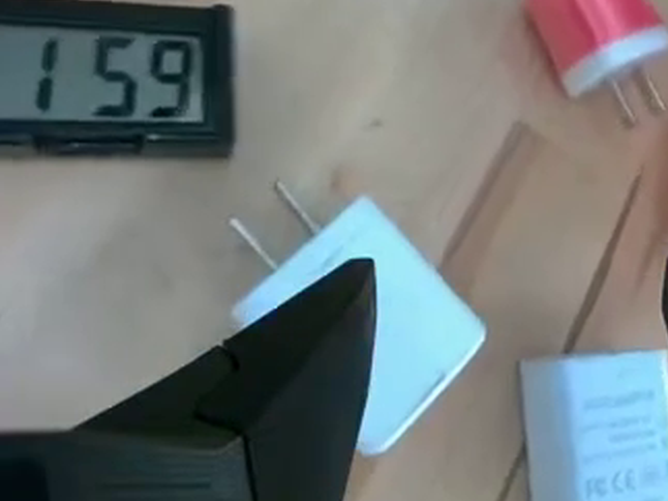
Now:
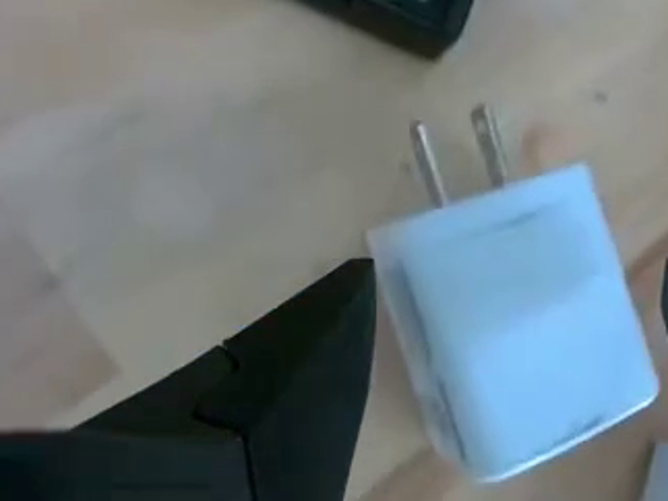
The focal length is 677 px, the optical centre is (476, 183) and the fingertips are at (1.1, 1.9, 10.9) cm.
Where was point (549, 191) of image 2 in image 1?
[346, 228]
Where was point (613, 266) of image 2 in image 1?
[417, 263]
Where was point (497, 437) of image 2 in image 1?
[370, 418]
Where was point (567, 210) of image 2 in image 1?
[367, 234]
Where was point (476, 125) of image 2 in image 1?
[280, 195]
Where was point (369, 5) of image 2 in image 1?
[156, 142]
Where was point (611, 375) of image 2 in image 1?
[443, 340]
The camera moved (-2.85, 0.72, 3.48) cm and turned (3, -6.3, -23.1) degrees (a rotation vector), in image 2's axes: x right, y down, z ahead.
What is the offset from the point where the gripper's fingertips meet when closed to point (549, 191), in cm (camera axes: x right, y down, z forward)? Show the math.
In image 1: (346, 228)
Lens distortion: small
Corrected for the turn = (346, 228) rotated by (-3, 6.3, 23.1) degrees = (406, 222)
Shift in x = 406 - 549 = -143 px
Pixels from centre = 406 - 476 = -70 px
Depth = (focal length · move right - pixels from centre · move ahead) / shift = (677 · (-2.85) - (-70) · 3.48) / (-143) = (-1929.45 - (-243.6)) / (-143) = -1685.85 / (-143) = 11.8 cm
Right of the camera = (x - centre x) · depth / focal length = (549 - 476) · 11.8 / 677 = 1.3 cm
Down from the camera = (y - centre y) · depth / focal length = (191 - 183) · 11.8 / 677 = 0.1 cm
Offset = (right, down, depth) - fingertips = (1.3, 0.1, 11.8) - (1.1, 1.9, 10.9) = (0.2, -1.8, 0.9) cm
If I closed now, would that point be between the fingertips? maybe
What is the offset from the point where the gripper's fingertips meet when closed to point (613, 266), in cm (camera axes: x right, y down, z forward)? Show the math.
In image 1: (417, 263)
Lens distortion: small
Corrected for the turn = (417, 263) rotated by (-3, 6.3, 23.1) degrees = (456, 283)
Shift in x = 456 - 613 = -157 px
Pixels from centre = 456 - 476 = -20 px
Depth = (focal length · move right - pixels from centre · move ahead) / shift = (677 · (-2.85) - (-20) · 3.48) / (-157) = (-1929.45 - (-69.6)) / (-157) = -1859.85 / (-157) = 11.8 cm
Right of the camera = (x - centre x) · depth / focal length = (613 - 476) · 11.8 / 677 = 2.4 cm
Down from the camera = (y - centre y) · depth / focal length = (266 - 183) · 11.8 / 677 = 1.4 cm
Offset = (right, down, depth) - fingertips = (2.4, 1.4, 11.8) - (1.1, 1.9, 10.9) = (1.3, -0.5, 0.9) cm
If I closed now, would that point be between the fingertips? maybe
